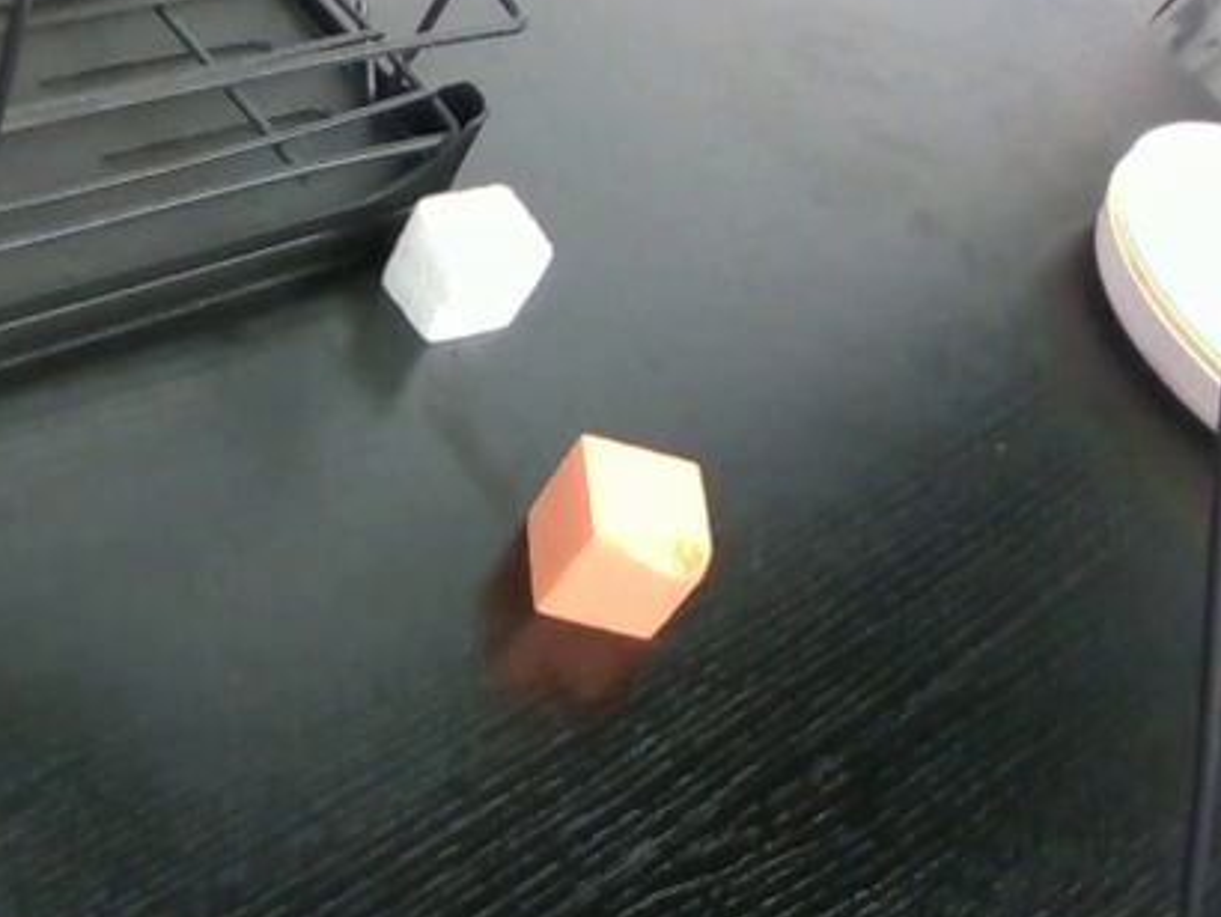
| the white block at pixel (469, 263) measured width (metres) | 0.048 |
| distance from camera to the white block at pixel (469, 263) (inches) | 21.1 |
